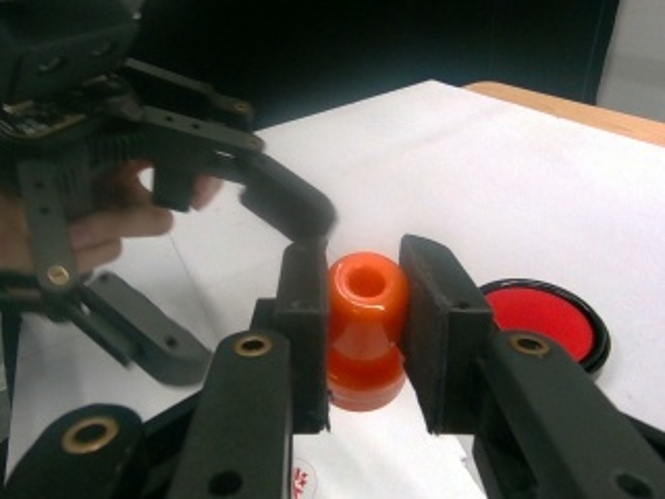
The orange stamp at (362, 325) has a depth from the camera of 8.3 centimeters.
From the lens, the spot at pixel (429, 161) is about 40.9 centimeters away.
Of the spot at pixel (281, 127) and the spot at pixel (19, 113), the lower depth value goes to the spot at pixel (19, 113).
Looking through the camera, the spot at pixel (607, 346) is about 20.6 centimeters away.
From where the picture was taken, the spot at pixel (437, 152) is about 42.0 centimeters away.
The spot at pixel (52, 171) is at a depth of 13.8 centimeters.
